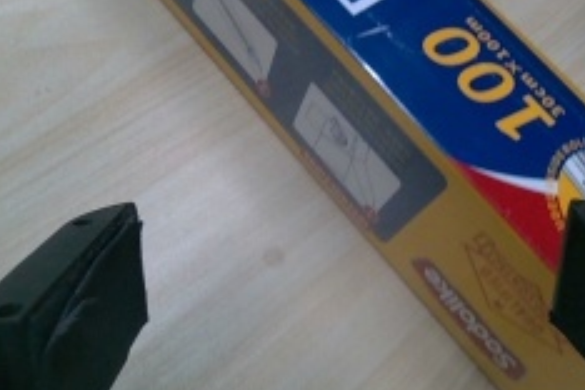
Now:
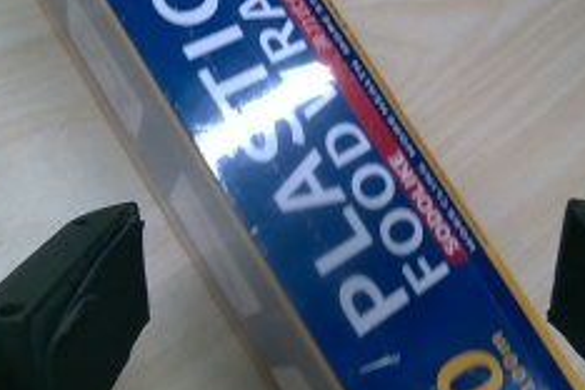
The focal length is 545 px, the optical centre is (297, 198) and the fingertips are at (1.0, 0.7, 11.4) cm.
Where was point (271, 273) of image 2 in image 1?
out of view
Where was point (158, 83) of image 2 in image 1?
out of view
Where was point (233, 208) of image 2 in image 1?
out of view
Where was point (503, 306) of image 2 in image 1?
[472, 2]
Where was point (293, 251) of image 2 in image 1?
out of view
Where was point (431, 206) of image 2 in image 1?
out of view
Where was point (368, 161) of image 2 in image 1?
out of view
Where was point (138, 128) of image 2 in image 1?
out of view
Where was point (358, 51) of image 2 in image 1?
out of view
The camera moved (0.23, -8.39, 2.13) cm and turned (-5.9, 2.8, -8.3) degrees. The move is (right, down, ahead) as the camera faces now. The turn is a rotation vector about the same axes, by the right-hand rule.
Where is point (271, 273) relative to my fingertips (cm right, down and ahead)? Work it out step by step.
In image 1: out of view, so can't triangulate
Depth by eye: about 10.6 cm
Right of the camera = (x - centre x) * depth / focal length = (271 - 297) * 10.6 / 545 = -0.5 cm
Down from the camera = (y - centre y) * depth / focal length = (273 - 198) * 10.6 / 545 = 1.5 cm
Offset = (right, down, depth) - fingertips = (-0.5, 1.5, 10.6) - (1.0, 0.7, 11.4) = (-1.5, 0.8, -0.8) cm
Between the fingers? yes
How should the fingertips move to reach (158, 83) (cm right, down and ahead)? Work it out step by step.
In image 1: out of view, so can't triangulate
Depth by eye: about 10.9 cm
Right of the camera = (x - centre x) * depth / focal length = (158 - 297) * 10.9 / 545 = -2.8 cm
Down from the camera = (y - centre y) * depth / focal length = (83 - 198) * 10.9 / 545 = -2.3 cm
Offset = (right, down, depth) - fingertips = (-2.8, -2.3, 10.9) - (1.0, 0.7, 11.4) = (-3.8, -3.0, -0.5) cm
Between the fingers? no
